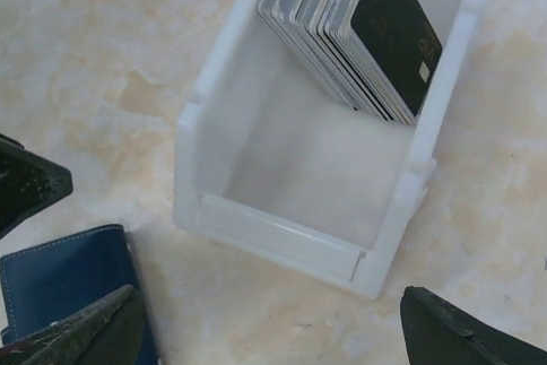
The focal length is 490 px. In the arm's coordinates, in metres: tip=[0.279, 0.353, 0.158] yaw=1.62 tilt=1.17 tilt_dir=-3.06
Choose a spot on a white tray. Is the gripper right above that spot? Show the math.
White tray: pixel (302, 174)
Spot straight below the gripper: (298, 335)
Gap right in the image ≈ 0.004 m
Gap up in the image ≈ 0.099 m
Image right, in the arm's axes = (cos(yaw), sin(yaw)) = (cos(1.62), sin(1.62)) = (-0.049, 0.999)
Image up, in the arm's axes = (-sin(yaw), cos(yaw)) = (-0.999, -0.049)
Move = gap right * image right + gap up * image up = 0.004 * (-0.049, 0.999) + 0.099 * (-0.999, -0.049) = (-0.099, -0.001) m
Target = tip + move = (0.279, 0.353) + (-0.099, -0.001) = (0.180, 0.352) m
Distance to move = sqrt((-0.099)^2 + (-0.001)^2) = 0.099 m
Lined up (within 0.02 m)? 0.099 >= 0.02, so no
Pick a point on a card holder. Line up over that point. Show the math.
Card holder: pixel (62, 275)
Spot straight below the gripper: (298, 335)
Gap right in the image ≈ -0.137 m
Gap up in the image ≈ 0.033 m
Image right, in the arm's axes = (cos(yaw), sin(yaw)) = (cos(1.62), sin(1.62)) = (-0.049, 0.999)
Image up, in the arm's axes = (-sin(yaw), cos(yaw)) = (-0.999, -0.049)
Move = gap right * image right + gap up * image up = -0.137 * (-0.049, 0.999) + 0.033 * (-0.999, -0.049) = (-0.026, -0.138) m
Target = tip + move = (0.279, 0.353) + (-0.026, -0.138) = (0.253, 0.215) m
Distance to move = sqrt((-0.026)^2 + (-0.138)^2) = 0.140 m
Lined up before moving (within 0.02 m)? 0.140 >= 0.02, so no
